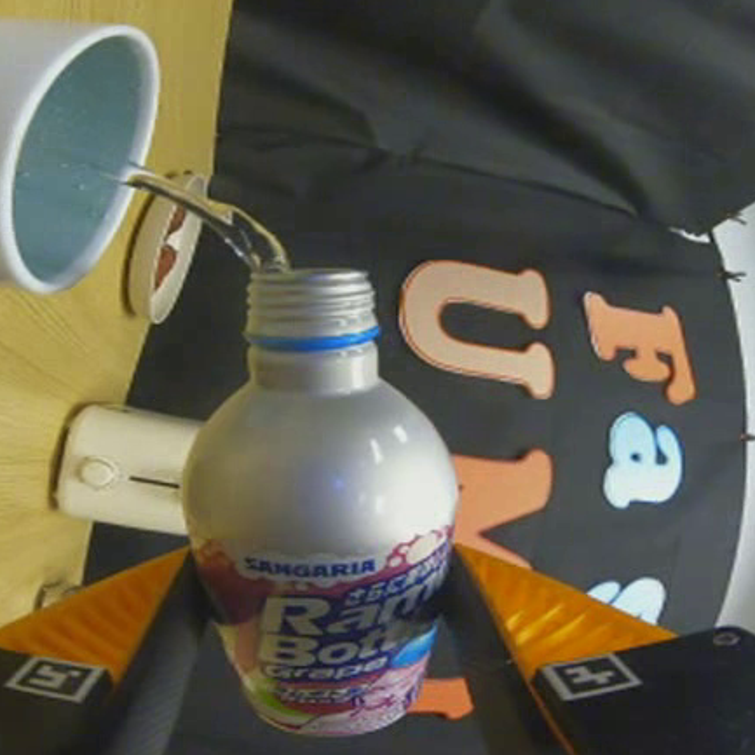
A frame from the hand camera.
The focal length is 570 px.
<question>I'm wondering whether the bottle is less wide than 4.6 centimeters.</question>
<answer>Nope</answer>
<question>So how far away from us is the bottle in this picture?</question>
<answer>~10.5 centimeters</answer>
